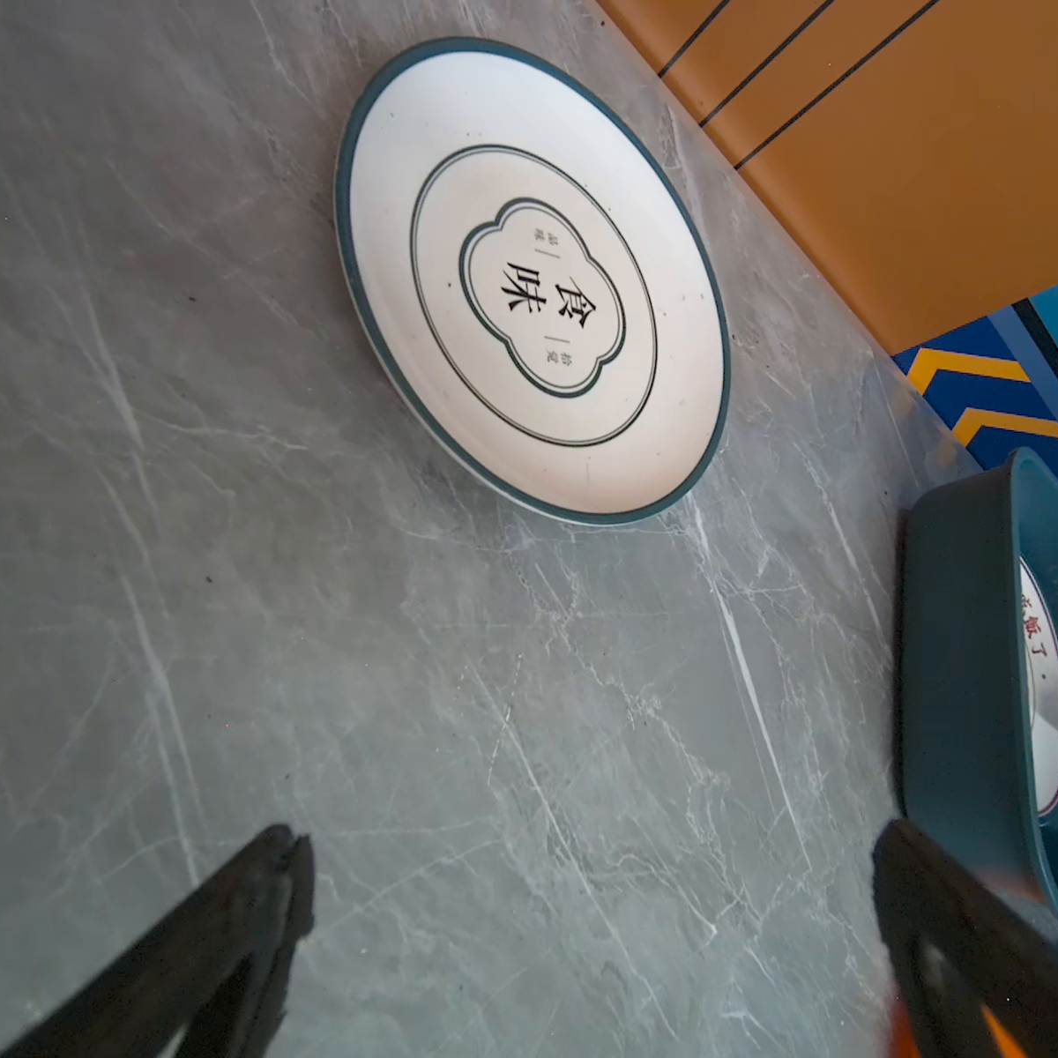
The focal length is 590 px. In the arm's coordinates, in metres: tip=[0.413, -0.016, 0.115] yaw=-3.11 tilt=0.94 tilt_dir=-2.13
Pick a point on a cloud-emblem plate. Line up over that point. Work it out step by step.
Cloud-emblem plate: at (531, 275)
Where the gripper would land: (371, 789)
Gap right in the picture: about 0.046 m
Gap up in the picture: about 0.177 m
Picture right, in the arm's axes = (cos(yaw), sin(yaw)) = (cos(-3.11), sin(-3.11)) = (-1.000, -0.032)
Picture up, in the arm's axes = (-sin(yaw), cos(yaw)) = (0.032, -1.000)
Move = gap right * picture right + gap up * picture up = 0.046 * (-1.000, -0.032) + 0.177 * (0.032, -1.000) = (-0.040, -0.178) m
Target = tip + move = (0.413, -0.016) + (-0.040, -0.178) = (0.373, -0.194) m
Length of the move = sqrt((-0.040)^2 + (-0.178)^2) = 0.182 m
Already lined up (within 0.02 m)? 0.182 >= 0.02, so no
